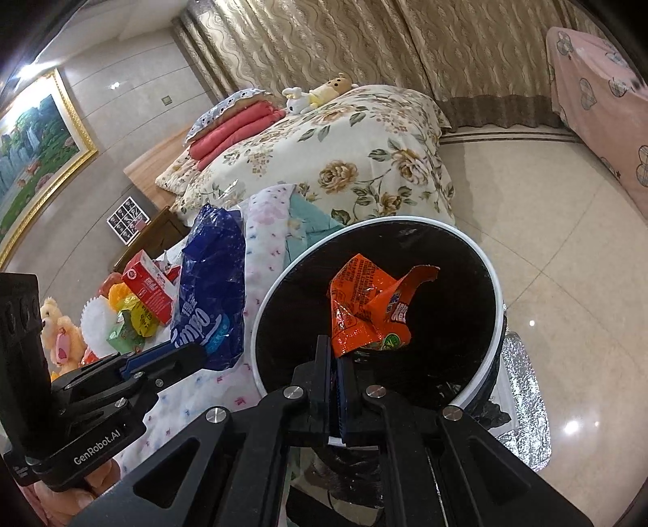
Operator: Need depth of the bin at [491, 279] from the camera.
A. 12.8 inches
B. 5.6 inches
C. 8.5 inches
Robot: B
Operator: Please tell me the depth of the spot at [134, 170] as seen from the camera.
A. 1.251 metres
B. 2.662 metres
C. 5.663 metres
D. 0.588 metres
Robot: A
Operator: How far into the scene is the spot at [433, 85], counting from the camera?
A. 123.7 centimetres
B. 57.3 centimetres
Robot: A
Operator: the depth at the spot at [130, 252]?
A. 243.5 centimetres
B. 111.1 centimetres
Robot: B
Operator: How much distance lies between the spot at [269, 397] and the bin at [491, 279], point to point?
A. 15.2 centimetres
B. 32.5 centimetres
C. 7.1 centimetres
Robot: A
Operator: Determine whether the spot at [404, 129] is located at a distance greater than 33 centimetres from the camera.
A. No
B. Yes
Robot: B
